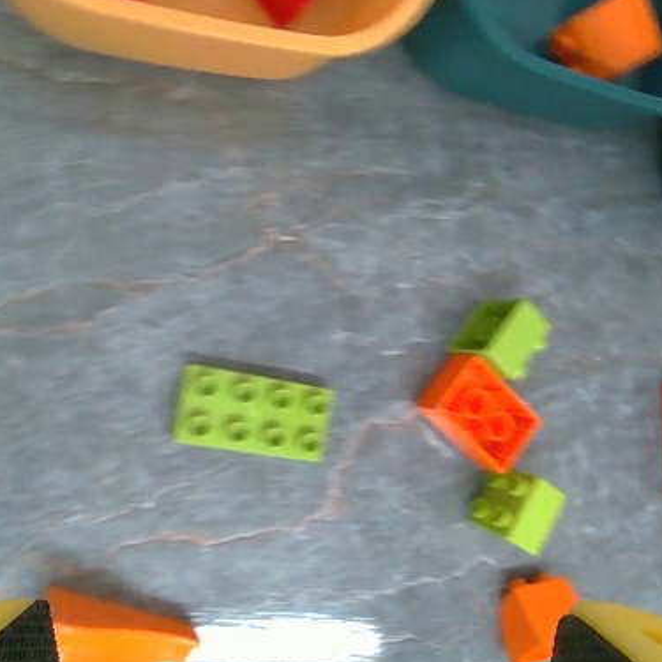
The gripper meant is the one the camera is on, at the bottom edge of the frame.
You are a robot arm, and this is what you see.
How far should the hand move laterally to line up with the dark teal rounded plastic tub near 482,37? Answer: Probably 2.5 inches right.
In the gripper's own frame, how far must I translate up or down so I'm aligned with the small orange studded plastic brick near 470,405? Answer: The up/down offset of the small orange studded plastic brick near 470,405 from the tool axis, in the gripper's own frame, is 3.1 inches down.
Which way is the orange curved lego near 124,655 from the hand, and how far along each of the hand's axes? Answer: Shift 2.6 inches left, 5.3 inches down and 4.6 inches forward.
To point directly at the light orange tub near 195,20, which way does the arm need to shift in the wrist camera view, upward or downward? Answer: Camera frame says up.
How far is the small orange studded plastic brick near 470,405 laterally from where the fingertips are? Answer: My estimate is 3.0 inches right.
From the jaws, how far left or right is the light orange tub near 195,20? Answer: Roughly 1.4 inches left for the light orange tub near 195,20.
